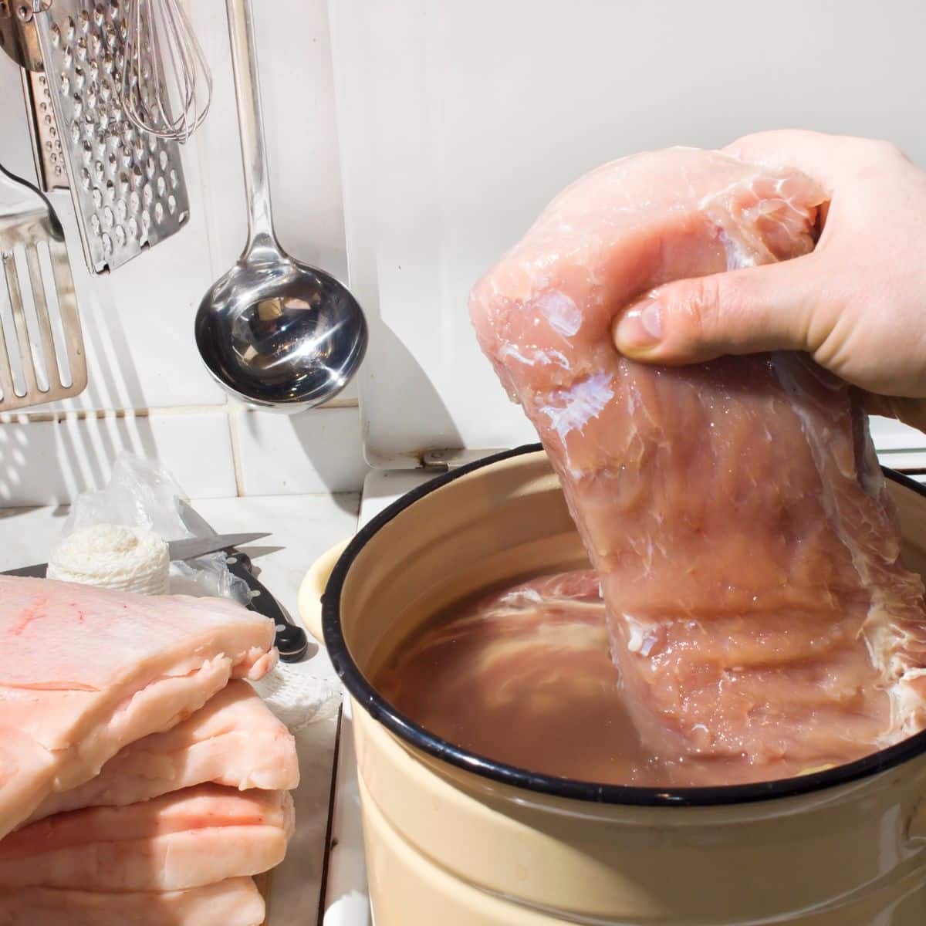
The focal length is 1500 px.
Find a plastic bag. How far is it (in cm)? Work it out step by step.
Position in the image: (160, 517)
Opposite edges: (108, 483), (249, 598)
Size in pixels = √((249 − 108)² + (598 − 483)²) = 182 px
True size ≈ 12.0 cm
Distance = focal length × true size / size in pixels = 1500 × 12.0 / 182 = 98.9 cm
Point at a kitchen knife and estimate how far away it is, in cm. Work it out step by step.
Position in the image: (272, 610)
Opposite edges: (231, 550), (302, 658)
Size in pixels = √((302 − 231)² + (658 − 550)²) = 129 px
True size ≈ 7.9 cm
Distance = focal length × true size / size in pixels = 1500 × 7.9 / 129 = 91.9 cm
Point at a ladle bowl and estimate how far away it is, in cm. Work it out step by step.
Position in the image: (281, 333)
Opposite edges: (197, 316), (364, 350)
Size in pixels = √((364 − 197)² + (350 − 316)²) = 170 px
True size ≈ 11.1 cm
Distance = focal length × true size / size in pixels = 1500 × 11.1 / 170 = 97.9 cm
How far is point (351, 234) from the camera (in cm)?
97.3
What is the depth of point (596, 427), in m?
0.664
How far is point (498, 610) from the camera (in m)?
0.835
